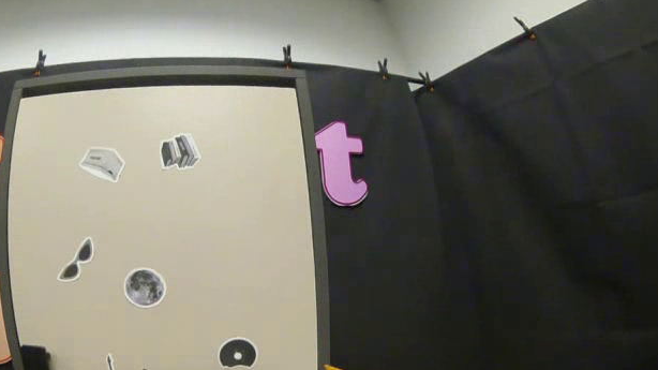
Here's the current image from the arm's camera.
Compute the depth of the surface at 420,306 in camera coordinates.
Its depth is about 1.233 m.
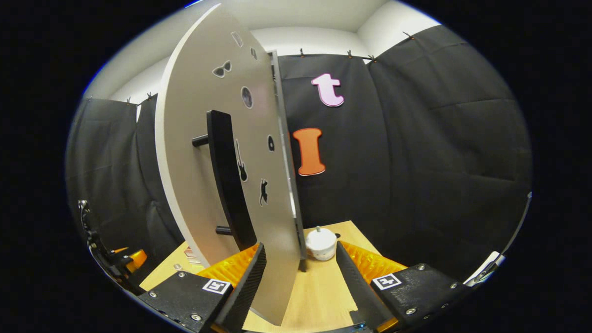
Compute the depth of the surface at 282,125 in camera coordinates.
Its depth is about 0.487 m.
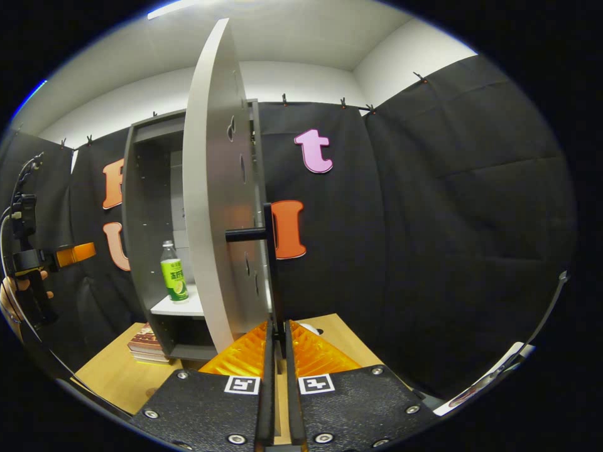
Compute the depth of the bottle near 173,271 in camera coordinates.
Its depth is about 0.437 m.
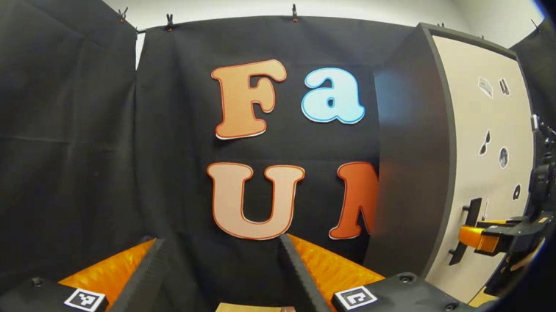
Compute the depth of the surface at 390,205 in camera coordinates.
Its depth is about 0.589 m.
